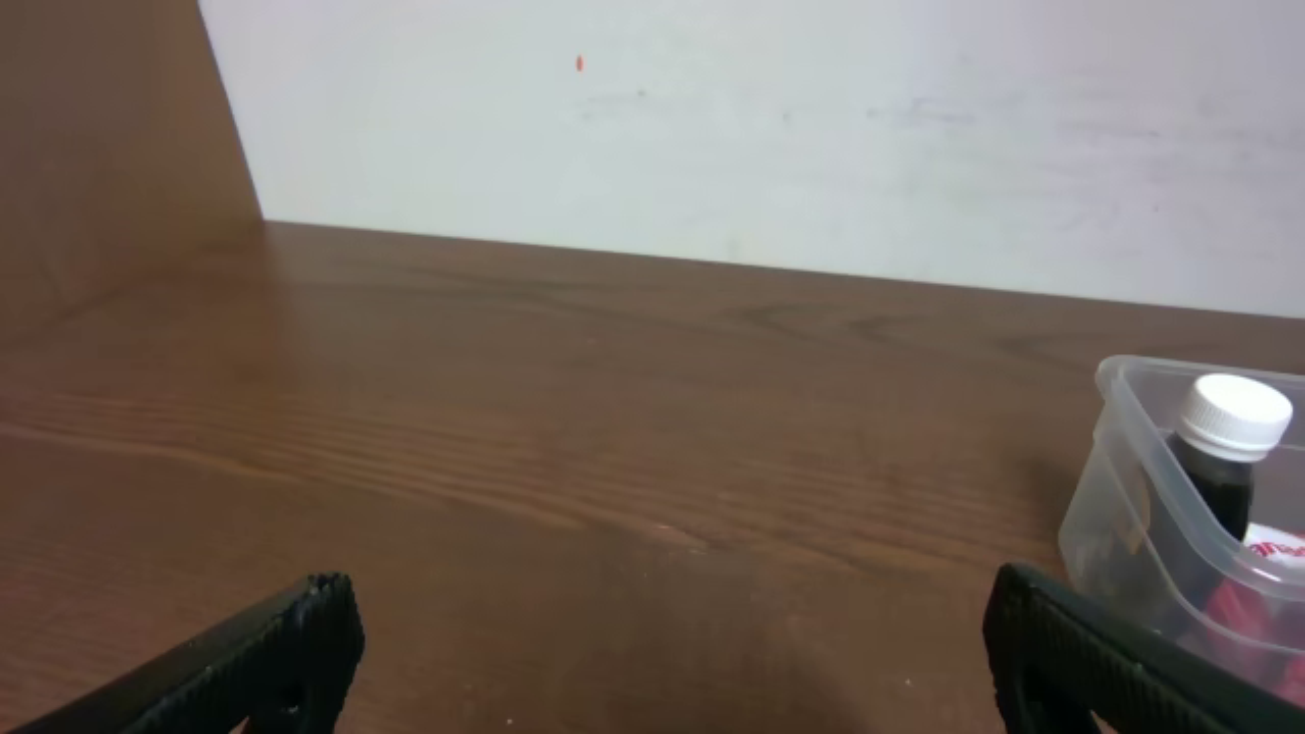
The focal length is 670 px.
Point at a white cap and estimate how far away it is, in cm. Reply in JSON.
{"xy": [1234, 418], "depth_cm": 23.8}
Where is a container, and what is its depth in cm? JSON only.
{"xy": [1153, 557], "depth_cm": 24.0}
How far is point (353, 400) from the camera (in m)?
0.427
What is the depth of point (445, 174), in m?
0.633
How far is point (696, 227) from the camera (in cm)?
61.1
